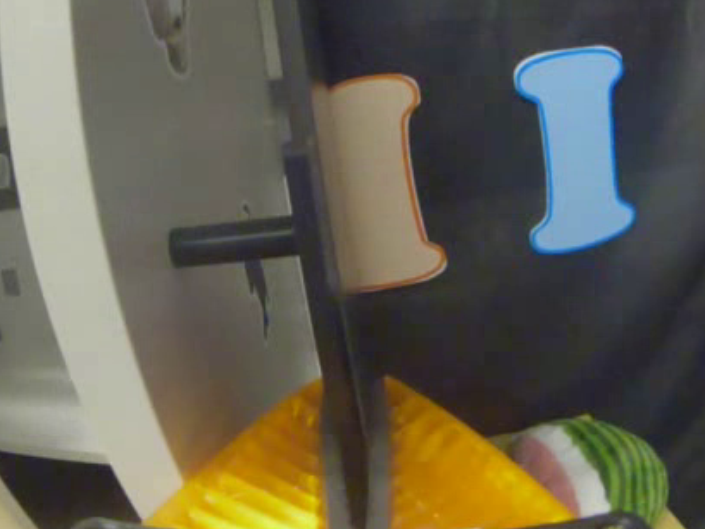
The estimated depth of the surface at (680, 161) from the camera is 33.8 cm.
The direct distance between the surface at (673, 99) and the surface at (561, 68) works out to 9.1 cm.
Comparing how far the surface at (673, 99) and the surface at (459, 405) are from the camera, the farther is the surface at (459, 405).
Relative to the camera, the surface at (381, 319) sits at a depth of 39.0 cm.
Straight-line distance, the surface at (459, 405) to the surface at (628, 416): 15.8 cm.
